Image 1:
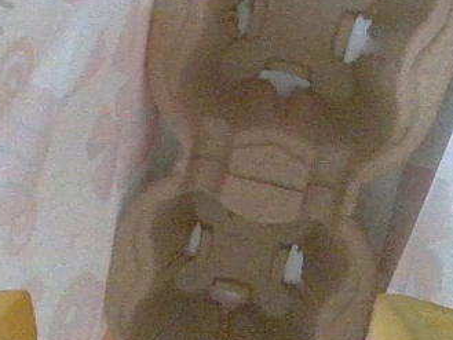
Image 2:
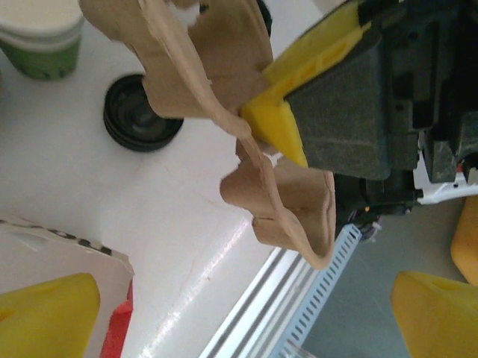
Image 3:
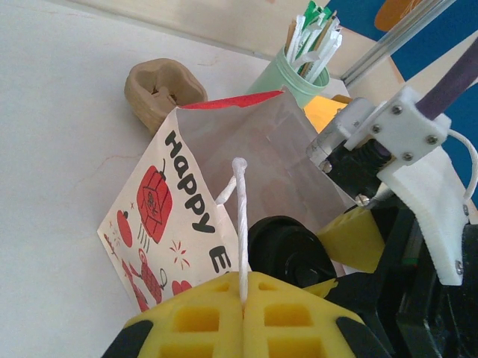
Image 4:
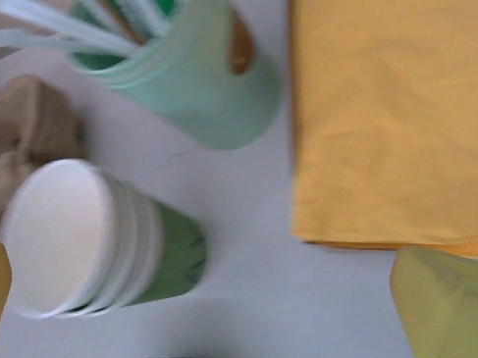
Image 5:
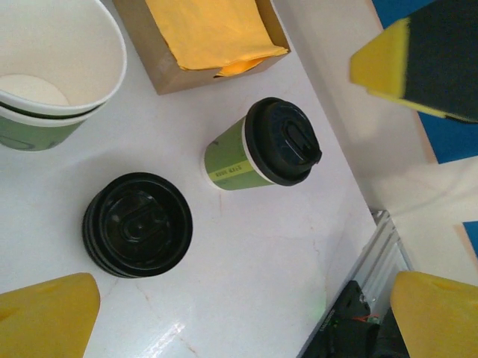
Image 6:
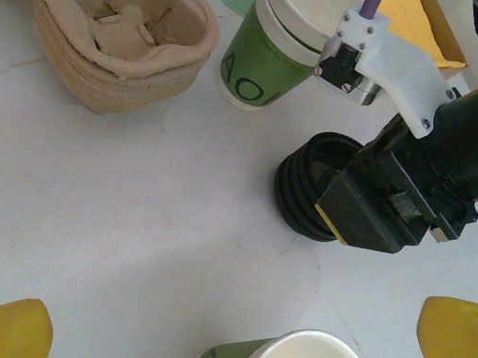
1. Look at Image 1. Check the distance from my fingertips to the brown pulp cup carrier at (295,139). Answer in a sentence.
The fingertips are 116 mm from the brown pulp cup carrier at (295,139).
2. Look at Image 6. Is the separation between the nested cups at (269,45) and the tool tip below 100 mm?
no
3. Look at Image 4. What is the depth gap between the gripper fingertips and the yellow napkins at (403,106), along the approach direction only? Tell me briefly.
158 mm more.
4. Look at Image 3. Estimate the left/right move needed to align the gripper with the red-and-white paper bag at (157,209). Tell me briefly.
Just about 62 mm to the left.
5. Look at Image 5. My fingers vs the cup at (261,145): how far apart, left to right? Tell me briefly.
Looks like 17 mm to the right.
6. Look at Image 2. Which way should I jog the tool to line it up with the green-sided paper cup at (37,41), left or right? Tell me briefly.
From what I can see, left.
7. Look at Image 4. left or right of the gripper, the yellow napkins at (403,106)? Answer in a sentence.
The answer is right.
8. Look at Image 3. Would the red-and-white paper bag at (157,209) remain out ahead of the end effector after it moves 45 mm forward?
yes
